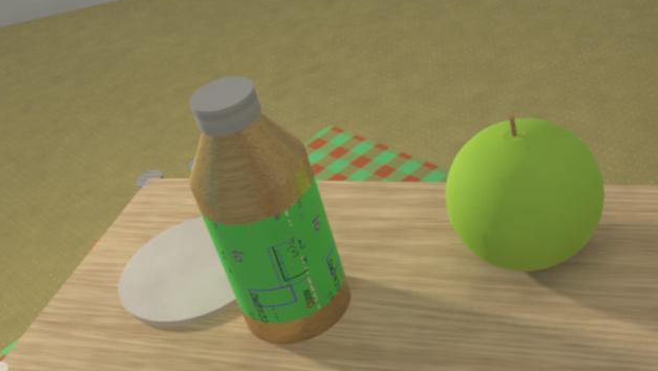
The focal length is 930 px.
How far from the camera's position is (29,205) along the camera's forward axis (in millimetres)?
2642

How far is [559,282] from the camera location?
1.505ft

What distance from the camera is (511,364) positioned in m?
0.42

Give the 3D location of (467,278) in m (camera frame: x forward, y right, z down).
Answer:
(0.478, 0.071, 0.048)

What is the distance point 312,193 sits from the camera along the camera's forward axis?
0.44m

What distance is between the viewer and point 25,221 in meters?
2.58

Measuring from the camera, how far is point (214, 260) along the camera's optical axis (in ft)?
1.76

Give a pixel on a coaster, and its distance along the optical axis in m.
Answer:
(176, 278), 0.533 m

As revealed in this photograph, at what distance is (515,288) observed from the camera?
0.46 metres

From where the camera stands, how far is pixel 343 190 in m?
0.57

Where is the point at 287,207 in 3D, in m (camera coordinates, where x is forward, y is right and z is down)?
(0.430, -0.019, 0.010)

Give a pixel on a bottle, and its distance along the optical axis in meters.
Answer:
[265,217], 0.427 meters
